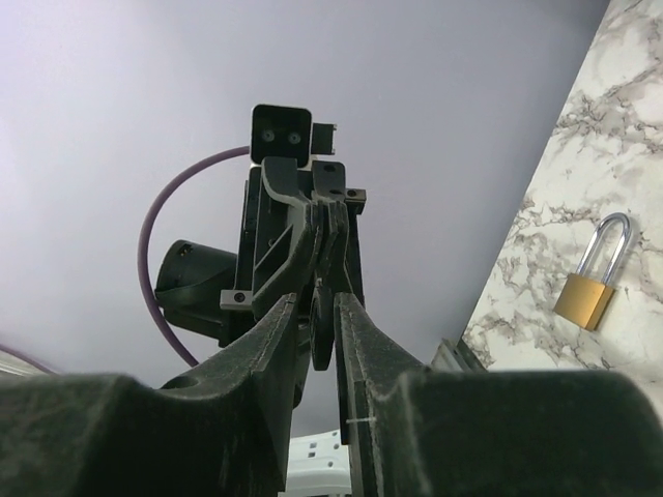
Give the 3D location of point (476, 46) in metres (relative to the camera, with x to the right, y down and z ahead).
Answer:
(0.216, -0.314, 0.614)

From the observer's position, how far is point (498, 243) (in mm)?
673

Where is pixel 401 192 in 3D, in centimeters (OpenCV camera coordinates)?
(10.7, -9.6, 65.5)

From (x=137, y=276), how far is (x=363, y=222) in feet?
1.27

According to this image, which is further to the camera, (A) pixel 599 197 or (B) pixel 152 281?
(B) pixel 152 281

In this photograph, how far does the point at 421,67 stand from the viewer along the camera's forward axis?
0.62 metres

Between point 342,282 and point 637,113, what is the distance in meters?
0.43

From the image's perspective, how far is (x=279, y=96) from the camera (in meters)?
0.62

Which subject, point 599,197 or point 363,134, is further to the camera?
point 363,134

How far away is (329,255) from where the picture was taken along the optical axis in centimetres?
16.0

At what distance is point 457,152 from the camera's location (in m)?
0.64

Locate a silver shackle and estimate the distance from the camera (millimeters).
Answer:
(623,247), 378 millimeters

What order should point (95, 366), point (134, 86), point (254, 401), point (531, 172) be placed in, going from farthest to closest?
point (95, 366)
point (531, 172)
point (134, 86)
point (254, 401)

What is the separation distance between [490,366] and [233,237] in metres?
0.43

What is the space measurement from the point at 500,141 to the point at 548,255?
0.23m

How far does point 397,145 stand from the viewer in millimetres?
641

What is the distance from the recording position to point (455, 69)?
0.62 metres

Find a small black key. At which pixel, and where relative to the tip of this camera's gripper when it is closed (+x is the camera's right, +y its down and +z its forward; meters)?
(321, 333), offset (0.001, 0.010, -0.003)

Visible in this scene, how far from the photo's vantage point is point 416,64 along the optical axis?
61.8 centimetres
